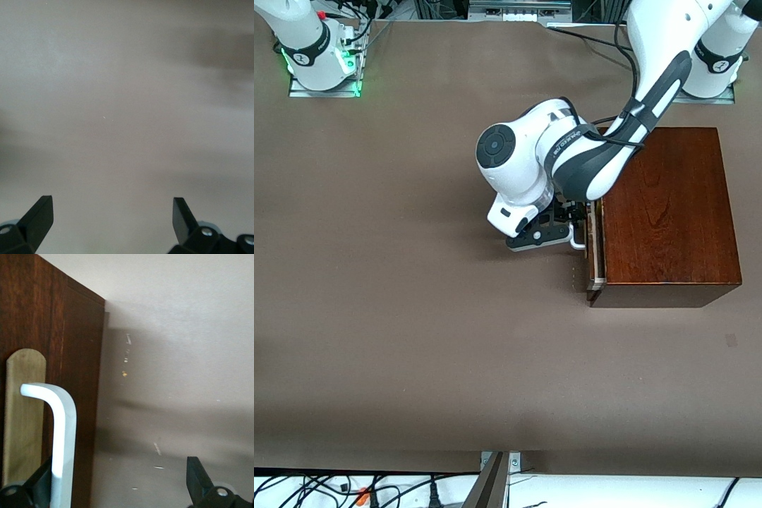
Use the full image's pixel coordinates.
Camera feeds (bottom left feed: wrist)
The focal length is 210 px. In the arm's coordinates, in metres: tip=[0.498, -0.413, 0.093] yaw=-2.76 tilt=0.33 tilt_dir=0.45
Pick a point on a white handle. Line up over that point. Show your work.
White handle: pixel (62, 433)
Where the gripper would land: (157, 422)
Gap right in the picture ≈ -0.021 m
Gap up in the picture ≈ 0.036 m, after correcting for the viewing angle (in raw pixels, the point is below the landing spot)
Picture right, in the arm's axes = (cos(yaw), sin(yaw)) = (cos(-2.76), sin(-2.76)) = (-0.928, -0.372)
Picture up, in the arm's axes = (-sin(yaw), cos(yaw)) = (0.372, -0.928)
Move = gap right * picture right + gap up * picture up = -0.021 * (-0.928, -0.372) + 0.036 * (0.372, -0.928) = (0.033, -0.026) m
Goal = tip + move = (0.498, -0.413) + (0.033, -0.026) = (0.531, -0.439) m
Length of the move = sqrt(0.033^2 + (-0.026)^2) = 0.042 m
Lined up already (within 0.02 m)? 0.042 >= 0.02, so no
